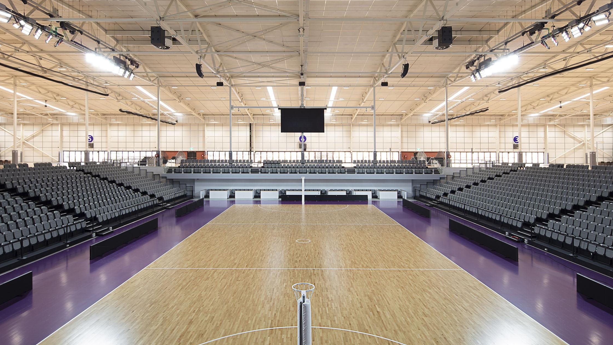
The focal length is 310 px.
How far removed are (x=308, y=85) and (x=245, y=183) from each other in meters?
9.05

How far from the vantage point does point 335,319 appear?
5.55 meters

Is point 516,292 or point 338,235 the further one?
point 338,235

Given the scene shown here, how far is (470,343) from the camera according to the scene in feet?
15.9

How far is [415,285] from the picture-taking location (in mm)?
7192

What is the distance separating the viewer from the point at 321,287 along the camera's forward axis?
7.08 m

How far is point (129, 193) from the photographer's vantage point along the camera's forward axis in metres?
16.3

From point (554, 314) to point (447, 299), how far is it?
1.81m

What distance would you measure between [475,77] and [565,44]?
4993 millimetres

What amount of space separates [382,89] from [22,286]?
23.7m

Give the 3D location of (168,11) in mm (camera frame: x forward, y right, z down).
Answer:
(12094, -5510, -6410)

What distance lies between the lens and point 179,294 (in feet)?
21.8

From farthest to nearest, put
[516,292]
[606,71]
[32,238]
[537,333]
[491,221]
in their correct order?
[606,71] → [491,221] → [32,238] → [516,292] → [537,333]

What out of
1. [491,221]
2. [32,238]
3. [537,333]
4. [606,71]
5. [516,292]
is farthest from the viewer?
[606,71]

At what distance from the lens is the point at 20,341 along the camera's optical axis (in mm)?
4789

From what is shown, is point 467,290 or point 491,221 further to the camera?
point 491,221

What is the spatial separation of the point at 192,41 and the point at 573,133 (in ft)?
140

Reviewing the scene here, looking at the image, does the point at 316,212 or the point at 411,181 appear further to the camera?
the point at 411,181

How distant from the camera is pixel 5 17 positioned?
29.4 feet

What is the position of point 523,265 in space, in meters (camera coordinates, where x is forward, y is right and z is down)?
(8.63, 6.06, 2.59)

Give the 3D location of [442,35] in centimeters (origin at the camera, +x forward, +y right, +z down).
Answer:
(1120, 496, -499)

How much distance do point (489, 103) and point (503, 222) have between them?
69.1 feet

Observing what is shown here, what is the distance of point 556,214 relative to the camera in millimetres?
11114
